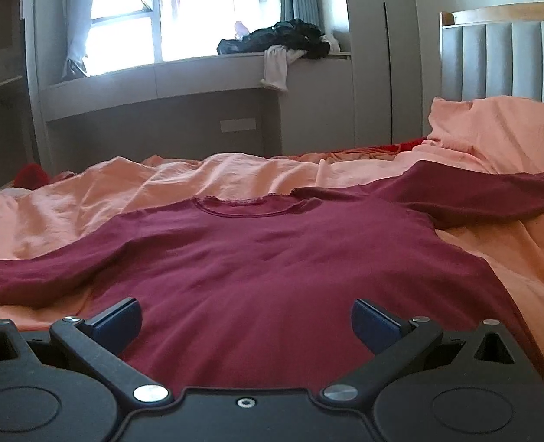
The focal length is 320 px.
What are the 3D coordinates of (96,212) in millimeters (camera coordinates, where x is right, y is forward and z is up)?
(-320, 535, 15)

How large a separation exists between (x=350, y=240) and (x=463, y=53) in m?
1.440

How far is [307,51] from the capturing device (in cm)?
165.8

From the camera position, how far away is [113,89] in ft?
5.025

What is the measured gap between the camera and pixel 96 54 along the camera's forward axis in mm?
1959

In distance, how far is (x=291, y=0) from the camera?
197.3cm

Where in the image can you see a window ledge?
(200, 71)

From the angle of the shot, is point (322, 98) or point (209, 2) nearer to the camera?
point (322, 98)

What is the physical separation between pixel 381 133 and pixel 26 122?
257.7 cm

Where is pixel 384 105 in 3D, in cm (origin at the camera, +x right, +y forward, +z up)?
(72.3, 190.5, 73.3)

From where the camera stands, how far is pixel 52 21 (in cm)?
143.4

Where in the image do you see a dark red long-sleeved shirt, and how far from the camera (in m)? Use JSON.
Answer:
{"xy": [252, 266], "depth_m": 0.337}

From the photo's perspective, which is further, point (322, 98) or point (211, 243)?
point (322, 98)

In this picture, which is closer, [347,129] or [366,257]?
[366,257]

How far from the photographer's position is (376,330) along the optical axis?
0.388ft

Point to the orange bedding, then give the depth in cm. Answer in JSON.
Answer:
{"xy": [26, 218], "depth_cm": 54.9}

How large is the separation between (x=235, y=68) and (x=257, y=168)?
4.088ft

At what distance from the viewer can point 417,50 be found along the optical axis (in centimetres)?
180.9

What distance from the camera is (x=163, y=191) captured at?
0.574 metres

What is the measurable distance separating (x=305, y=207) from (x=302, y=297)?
245 millimetres

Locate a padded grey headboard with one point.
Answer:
[516,62]
